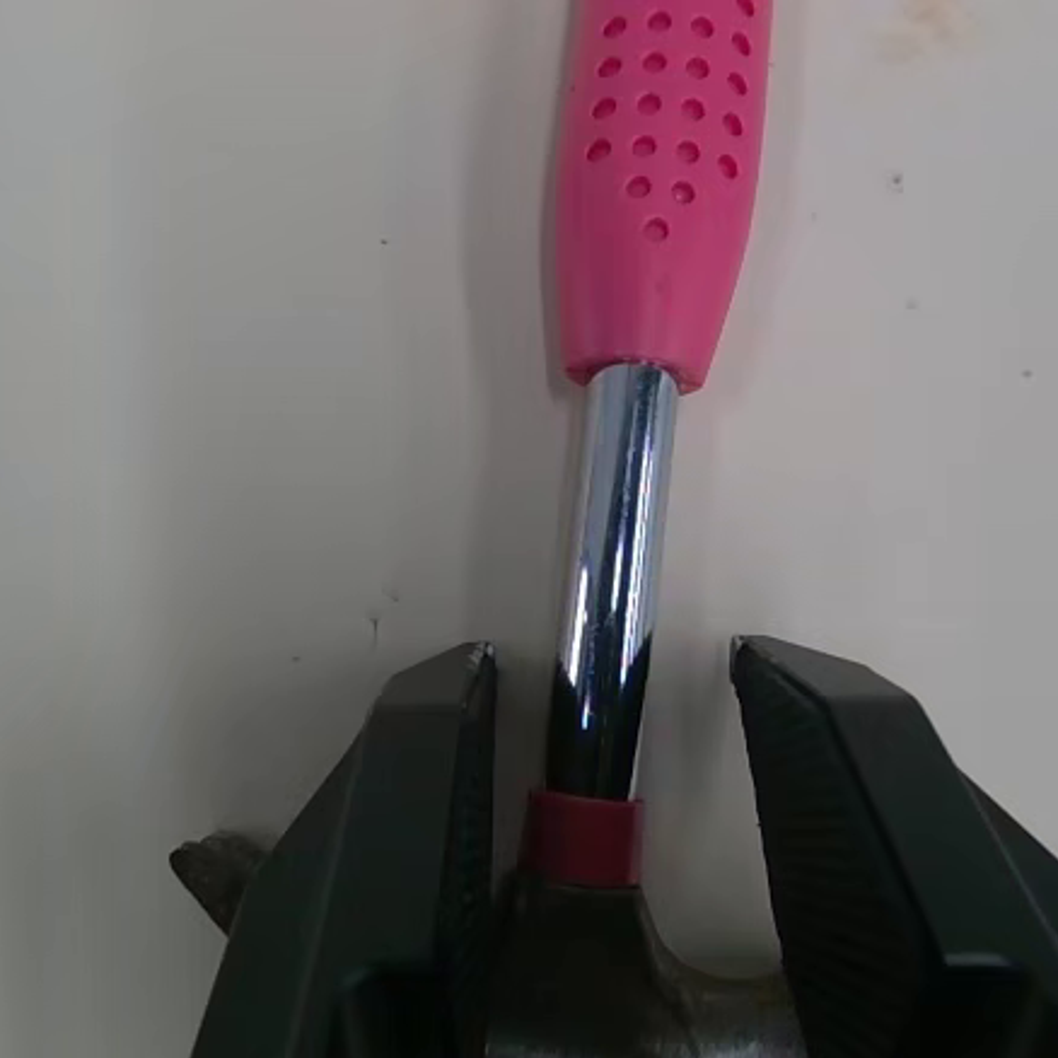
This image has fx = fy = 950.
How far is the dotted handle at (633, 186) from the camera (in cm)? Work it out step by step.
True size ≈ 2.0 cm
Opposite edges: (559, 180), (752, 197)
Size in pixels = √((752 − 559)² + (197 − 180)²) = 194 px
Distance = focal length × true size / size in pixels = 950 × 2.0 / 194 = 9.8 cm
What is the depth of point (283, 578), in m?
0.099
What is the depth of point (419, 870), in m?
0.062
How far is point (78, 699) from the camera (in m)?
0.096
